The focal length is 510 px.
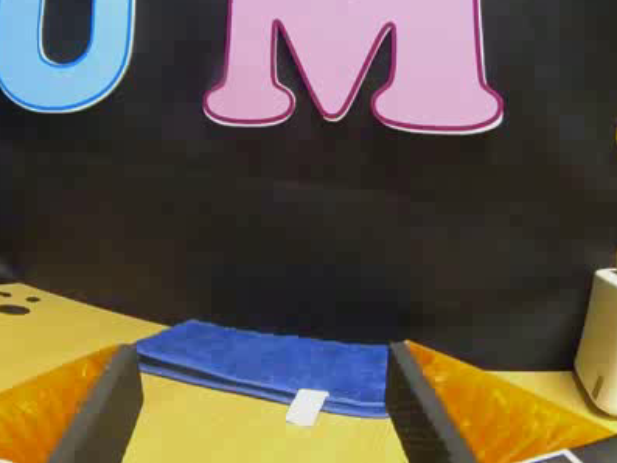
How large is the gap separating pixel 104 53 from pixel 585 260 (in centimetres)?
80.8

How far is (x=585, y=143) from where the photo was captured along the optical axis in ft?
1.799

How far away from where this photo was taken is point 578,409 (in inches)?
19.84

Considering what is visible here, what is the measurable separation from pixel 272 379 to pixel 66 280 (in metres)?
0.491

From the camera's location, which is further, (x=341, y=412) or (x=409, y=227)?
(x=409, y=227)

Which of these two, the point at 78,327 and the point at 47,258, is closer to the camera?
the point at 78,327

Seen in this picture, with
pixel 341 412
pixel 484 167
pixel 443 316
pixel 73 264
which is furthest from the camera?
pixel 73 264

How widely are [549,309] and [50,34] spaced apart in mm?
963

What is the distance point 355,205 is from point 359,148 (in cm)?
8.8

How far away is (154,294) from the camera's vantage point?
2.648 feet

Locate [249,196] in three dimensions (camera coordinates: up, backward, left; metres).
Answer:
(0.056, -0.716, 0.084)

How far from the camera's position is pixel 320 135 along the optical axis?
0.661 metres

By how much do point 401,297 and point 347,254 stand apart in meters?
0.104

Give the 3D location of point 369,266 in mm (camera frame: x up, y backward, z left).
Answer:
(-56, -691, -84)

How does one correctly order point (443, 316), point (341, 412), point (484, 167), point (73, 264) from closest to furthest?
point (341, 412) < point (484, 167) < point (443, 316) < point (73, 264)

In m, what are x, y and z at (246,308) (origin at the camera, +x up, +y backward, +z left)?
(-0.137, -0.765, 0.093)

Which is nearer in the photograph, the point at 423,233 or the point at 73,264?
the point at 423,233

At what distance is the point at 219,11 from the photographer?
66.4cm

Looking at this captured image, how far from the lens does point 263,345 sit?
0.703 m

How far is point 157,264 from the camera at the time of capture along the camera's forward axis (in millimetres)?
791

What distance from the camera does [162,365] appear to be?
2.033 ft

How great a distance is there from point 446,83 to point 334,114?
0.510 feet

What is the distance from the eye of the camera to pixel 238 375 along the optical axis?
60.4 cm
